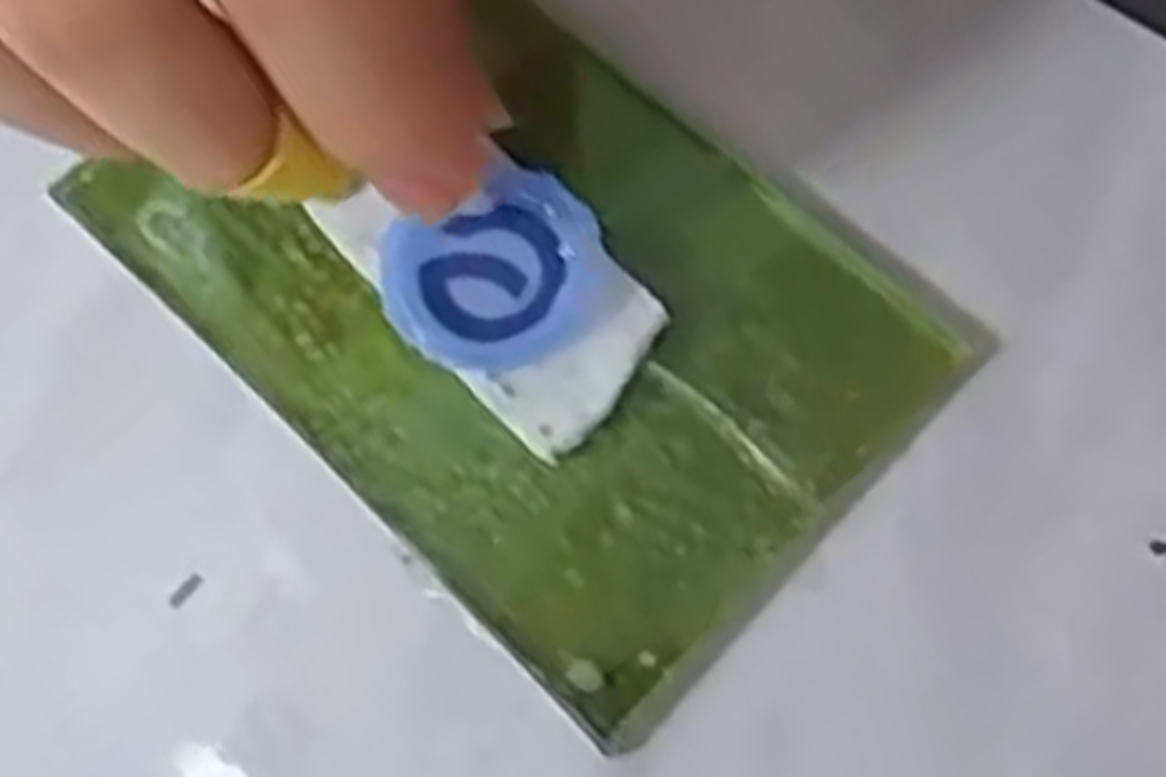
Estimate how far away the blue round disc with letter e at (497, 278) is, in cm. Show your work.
Edge pixels: (394, 328), (593, 214)
Real size ≈ 2.9 cm
Size in pixels = √((593 - 394)² + (328 - 214)²) = 229 px
Focal length ≈ 1610 px
Depth = focal length × real size / size in pixels = 1610 × 2.9 / 229 = 20.4 cm
